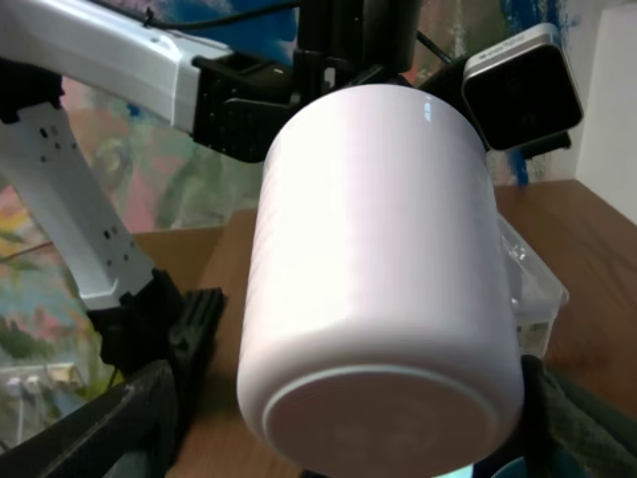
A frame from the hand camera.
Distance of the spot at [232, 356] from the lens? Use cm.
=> ~60.0 centimetres
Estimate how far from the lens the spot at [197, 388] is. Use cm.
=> ~55.7 centimetres
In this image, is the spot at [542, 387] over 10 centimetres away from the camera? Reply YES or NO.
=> NO
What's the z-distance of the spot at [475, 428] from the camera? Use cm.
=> ~8.8 centimetres
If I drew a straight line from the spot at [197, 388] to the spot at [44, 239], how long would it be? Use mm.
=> ~834 millimetres
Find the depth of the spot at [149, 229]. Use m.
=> ~1.100 metres
